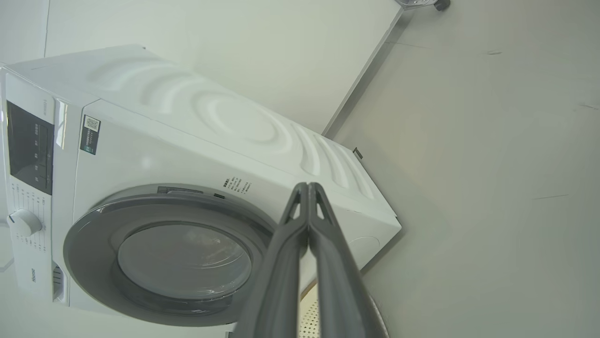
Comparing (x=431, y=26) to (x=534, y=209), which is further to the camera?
(x=431, y=26)

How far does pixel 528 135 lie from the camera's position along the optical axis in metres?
0.420

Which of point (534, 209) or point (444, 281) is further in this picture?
point (444, 281)

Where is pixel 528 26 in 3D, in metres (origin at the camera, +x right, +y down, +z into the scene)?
(0.518, -0.367, 0.484)

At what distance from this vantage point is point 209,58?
0.911 meters

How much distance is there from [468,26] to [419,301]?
0.757m

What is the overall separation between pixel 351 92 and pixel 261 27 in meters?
0.483

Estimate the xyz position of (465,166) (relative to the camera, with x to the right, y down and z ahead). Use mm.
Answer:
(370, -47, 505)

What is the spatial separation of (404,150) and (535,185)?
0.333m

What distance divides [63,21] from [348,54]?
1.057 m

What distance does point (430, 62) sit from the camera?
28.46 inches

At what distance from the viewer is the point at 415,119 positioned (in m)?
0.692

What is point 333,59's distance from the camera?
1.004m

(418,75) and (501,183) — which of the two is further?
(418,75)

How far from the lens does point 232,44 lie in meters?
0.903

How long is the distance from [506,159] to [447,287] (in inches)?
10.91

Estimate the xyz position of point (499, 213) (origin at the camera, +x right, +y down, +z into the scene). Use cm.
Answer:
(37.2, 4.9, 41.6)

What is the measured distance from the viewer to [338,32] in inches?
37.66

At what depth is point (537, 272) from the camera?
0.340 meters

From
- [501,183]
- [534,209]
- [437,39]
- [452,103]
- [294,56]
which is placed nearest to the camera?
[534,209]

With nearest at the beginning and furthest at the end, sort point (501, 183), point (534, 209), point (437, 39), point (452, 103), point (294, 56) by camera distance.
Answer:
point (534, 209)
point (501, 183)
point (452, 103)
point (437, 39)
point (294, 56)

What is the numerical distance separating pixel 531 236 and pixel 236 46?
41.73 inches

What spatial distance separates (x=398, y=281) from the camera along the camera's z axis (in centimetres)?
54.1
